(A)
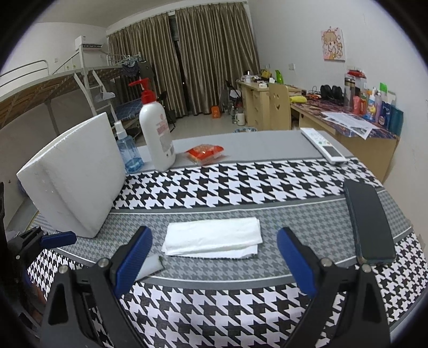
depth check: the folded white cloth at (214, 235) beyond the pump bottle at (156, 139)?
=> no
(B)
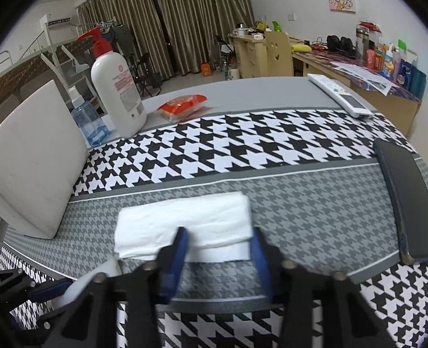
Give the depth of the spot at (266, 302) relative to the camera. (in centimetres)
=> 8.9
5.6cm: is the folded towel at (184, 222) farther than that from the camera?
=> yes
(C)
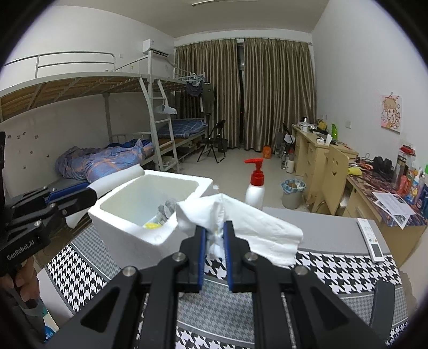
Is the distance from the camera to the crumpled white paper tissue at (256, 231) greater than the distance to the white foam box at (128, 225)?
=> no
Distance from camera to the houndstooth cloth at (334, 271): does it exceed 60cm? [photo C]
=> no
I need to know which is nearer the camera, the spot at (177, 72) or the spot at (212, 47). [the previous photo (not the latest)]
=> spot at (212, 47)
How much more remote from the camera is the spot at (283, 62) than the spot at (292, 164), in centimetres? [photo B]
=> 58.6
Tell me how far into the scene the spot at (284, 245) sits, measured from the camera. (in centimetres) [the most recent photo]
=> 11.8
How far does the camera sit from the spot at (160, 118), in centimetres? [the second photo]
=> 28.7
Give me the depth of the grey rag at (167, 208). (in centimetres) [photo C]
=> 32.7
